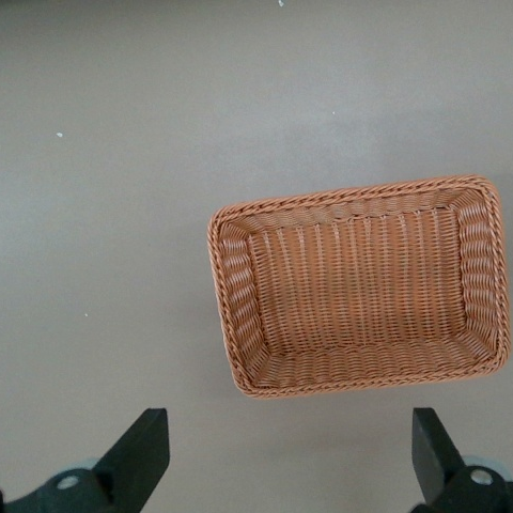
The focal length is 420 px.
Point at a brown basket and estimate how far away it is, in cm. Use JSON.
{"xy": [364, 288], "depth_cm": 55.7}
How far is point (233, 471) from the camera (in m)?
0.609
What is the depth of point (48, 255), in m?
0.572
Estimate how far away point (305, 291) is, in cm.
55.9
